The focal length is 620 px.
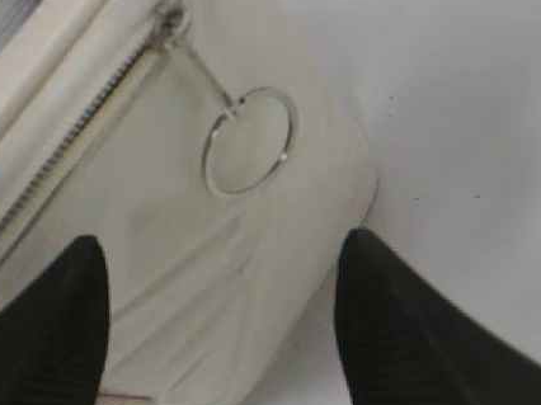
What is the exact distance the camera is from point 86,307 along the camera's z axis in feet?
0.343

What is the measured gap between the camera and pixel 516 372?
7.8 centimetres

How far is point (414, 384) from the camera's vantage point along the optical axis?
83mm

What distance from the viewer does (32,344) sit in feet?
0.268

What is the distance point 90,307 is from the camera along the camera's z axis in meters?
0.107

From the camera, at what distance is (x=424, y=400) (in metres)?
0.079

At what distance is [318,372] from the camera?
0.220 m

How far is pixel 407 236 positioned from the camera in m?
0.231

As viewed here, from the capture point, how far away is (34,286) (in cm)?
9.6

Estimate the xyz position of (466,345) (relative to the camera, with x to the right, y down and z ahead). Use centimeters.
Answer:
(2.5, 1.8, 8.3)

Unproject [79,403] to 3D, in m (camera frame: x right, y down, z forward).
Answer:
(-0.031, 0.033, 0.103)
